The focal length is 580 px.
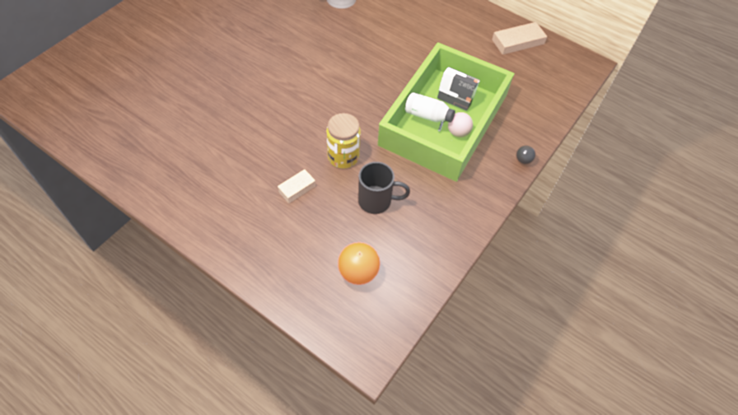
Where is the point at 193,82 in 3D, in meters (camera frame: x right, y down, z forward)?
(-0.429, -0.304, 1.402)

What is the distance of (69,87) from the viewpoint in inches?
54.28

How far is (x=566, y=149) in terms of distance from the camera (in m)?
1.828

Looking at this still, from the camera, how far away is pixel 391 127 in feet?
4.117

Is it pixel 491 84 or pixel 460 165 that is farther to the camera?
pixel 491 84

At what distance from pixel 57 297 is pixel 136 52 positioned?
37.19 inches

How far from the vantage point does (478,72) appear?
4.563ft

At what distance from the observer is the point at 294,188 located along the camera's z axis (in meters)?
1.221

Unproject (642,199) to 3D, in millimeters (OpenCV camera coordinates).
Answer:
(1049, -30, 2211)

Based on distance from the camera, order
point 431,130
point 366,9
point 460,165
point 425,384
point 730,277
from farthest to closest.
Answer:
point 730,277 > point 425,384 > point 366,9 > point 431,130 > point 460,165

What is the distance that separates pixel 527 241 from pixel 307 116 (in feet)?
3.556

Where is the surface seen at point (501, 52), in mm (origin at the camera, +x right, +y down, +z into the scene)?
(344, -404, 1497)

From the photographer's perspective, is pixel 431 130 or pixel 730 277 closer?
pixel 431 130

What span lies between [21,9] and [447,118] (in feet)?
3.329

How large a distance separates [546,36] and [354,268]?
2.804 feet

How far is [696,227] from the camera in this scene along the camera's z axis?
2153 mm

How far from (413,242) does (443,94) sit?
0.400m

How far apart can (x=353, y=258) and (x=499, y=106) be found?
57.0 centimetres

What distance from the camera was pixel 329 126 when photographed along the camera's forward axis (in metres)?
1.200

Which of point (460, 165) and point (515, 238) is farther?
point (515, 238)

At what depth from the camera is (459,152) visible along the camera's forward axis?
1.316 metres

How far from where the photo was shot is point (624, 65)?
8.523 feet

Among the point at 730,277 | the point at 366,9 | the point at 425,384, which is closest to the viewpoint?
the point at 366,9
